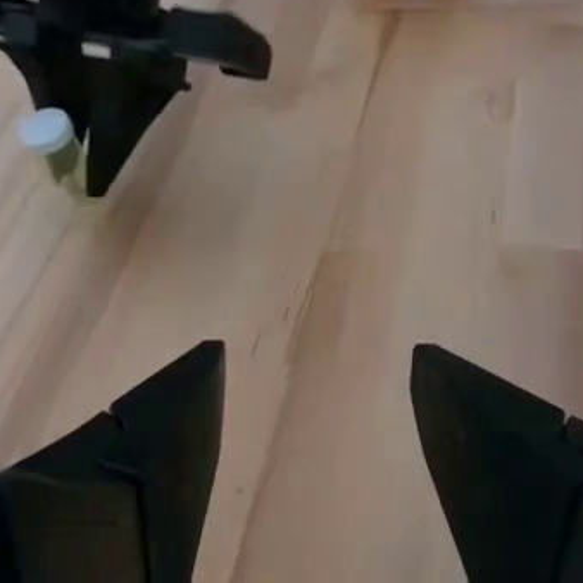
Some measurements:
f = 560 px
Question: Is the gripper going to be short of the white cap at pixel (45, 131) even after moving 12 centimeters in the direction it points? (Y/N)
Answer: Y

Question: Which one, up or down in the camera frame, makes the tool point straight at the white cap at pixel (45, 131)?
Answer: up

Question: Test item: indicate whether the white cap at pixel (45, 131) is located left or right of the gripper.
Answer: left

